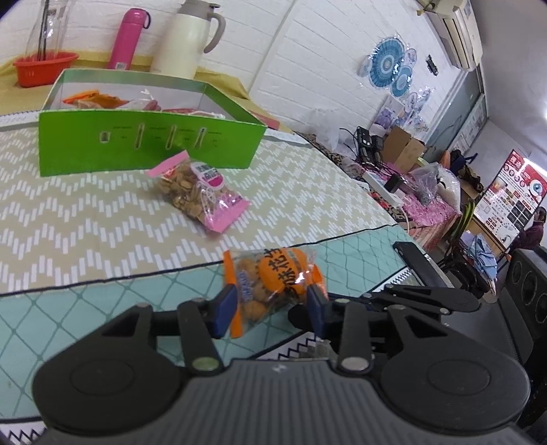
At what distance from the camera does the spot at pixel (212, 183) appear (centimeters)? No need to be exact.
23 centimeters
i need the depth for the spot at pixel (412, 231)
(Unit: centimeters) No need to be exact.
84 centimeters
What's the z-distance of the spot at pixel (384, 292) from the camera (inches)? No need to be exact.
8 inches
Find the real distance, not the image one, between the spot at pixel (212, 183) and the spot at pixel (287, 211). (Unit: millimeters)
114 millimeters
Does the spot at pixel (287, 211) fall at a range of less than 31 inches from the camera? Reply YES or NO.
YES
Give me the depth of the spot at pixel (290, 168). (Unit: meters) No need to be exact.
0.43 meters
